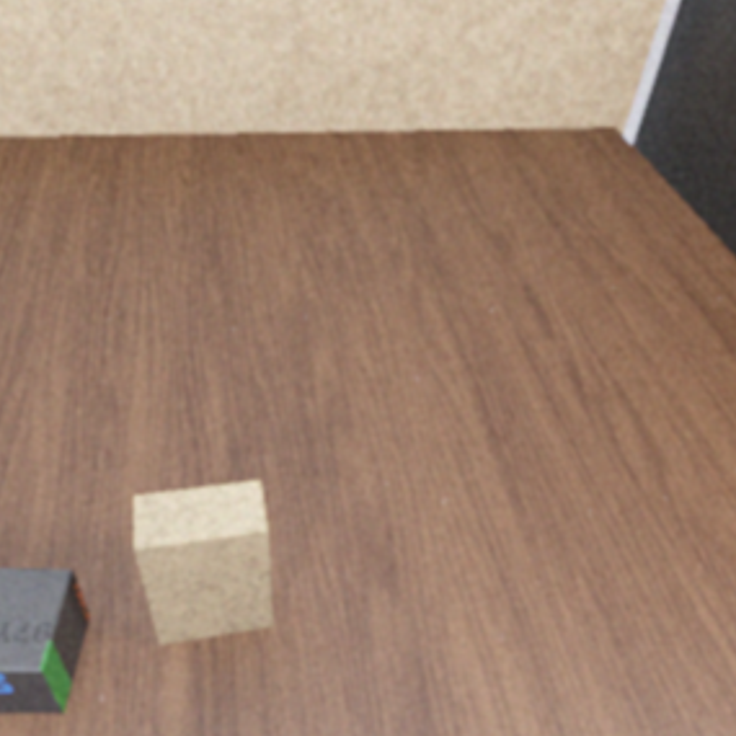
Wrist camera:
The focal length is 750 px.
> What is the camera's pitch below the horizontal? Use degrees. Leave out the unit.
42
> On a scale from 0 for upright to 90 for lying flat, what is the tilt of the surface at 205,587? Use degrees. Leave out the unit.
0
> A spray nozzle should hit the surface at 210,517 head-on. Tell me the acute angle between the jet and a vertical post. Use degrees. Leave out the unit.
0
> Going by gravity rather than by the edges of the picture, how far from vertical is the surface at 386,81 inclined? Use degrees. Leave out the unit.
0
